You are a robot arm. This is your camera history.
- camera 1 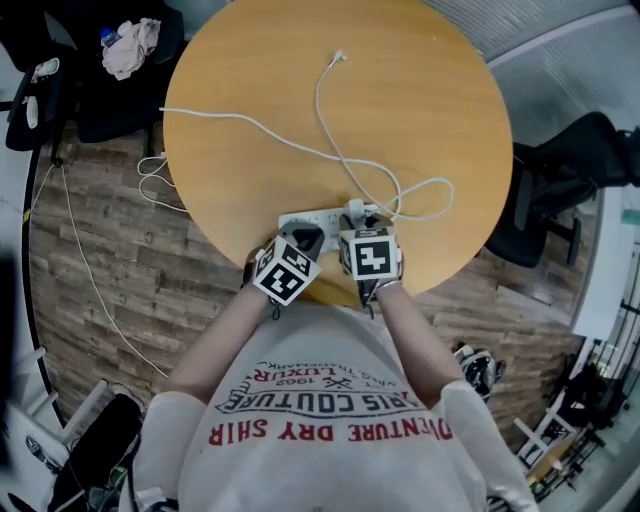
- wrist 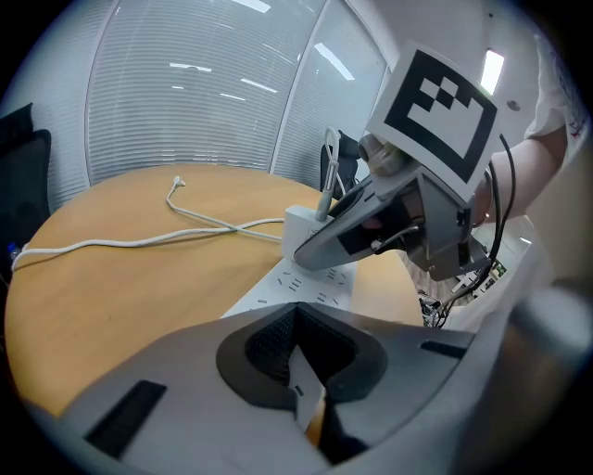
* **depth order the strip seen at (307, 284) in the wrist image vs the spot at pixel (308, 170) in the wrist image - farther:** spot at pixel (308, 170) in the wrist image
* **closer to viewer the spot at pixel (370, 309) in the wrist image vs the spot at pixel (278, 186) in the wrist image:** spot at pixel (370, 309) in the wrist image
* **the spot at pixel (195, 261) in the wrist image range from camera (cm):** 13.9
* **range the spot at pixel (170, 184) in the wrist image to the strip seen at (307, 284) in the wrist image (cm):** 42.3
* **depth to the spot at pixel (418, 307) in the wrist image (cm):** 16.5
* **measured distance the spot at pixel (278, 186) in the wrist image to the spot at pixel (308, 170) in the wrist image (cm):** 72.9
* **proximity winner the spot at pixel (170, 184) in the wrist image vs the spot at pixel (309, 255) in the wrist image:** spot at pixel (309, 255) in the wrist image
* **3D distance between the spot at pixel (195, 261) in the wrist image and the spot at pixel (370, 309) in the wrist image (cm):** 21.5
